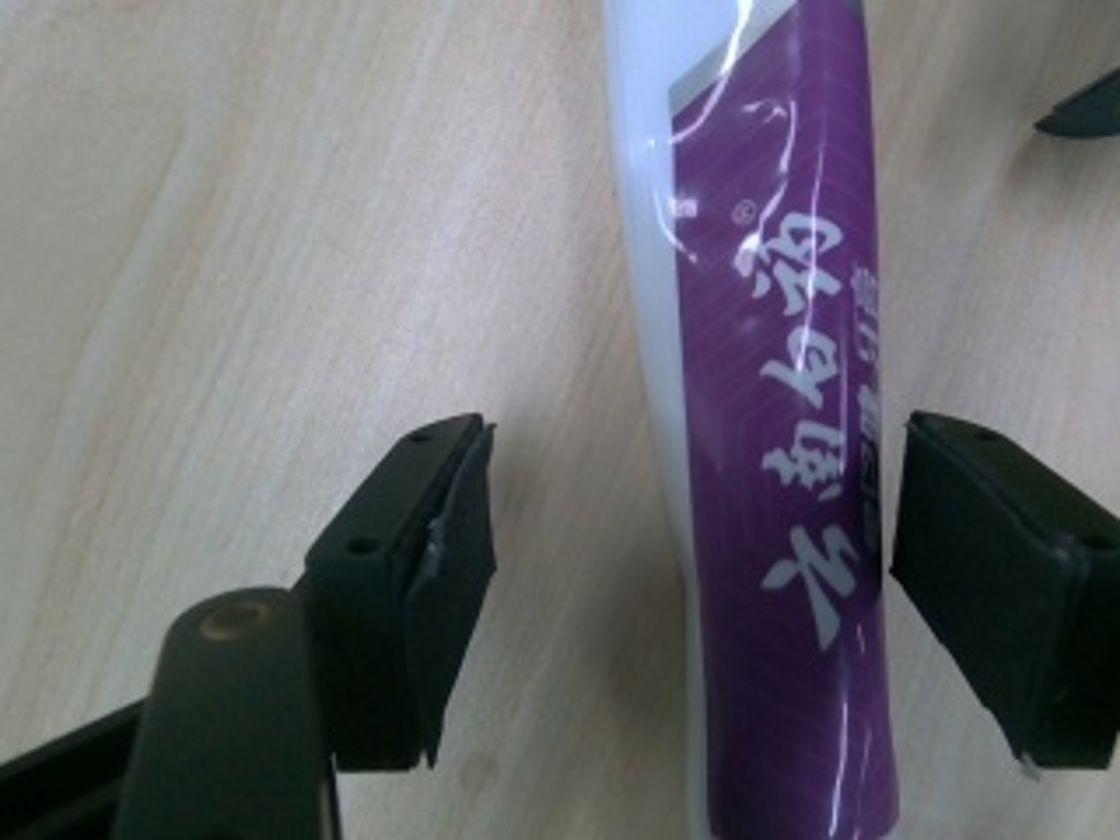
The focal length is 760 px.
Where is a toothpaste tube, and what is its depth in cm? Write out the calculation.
Location: (775, 435)
Endpoints: (656, 425), (879, 411)
Size in pixels = √((879 − 656)² + (425 − 411)²) = 223 px
Real size ≈ 2.8 cm
Distance from the camera = focal length × real size ÷ size in pixels = 760 × 2.8 ÷ 223 = 9.5 cm
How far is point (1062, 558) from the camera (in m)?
0.06
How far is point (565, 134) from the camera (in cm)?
12.1
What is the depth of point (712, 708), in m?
0.10
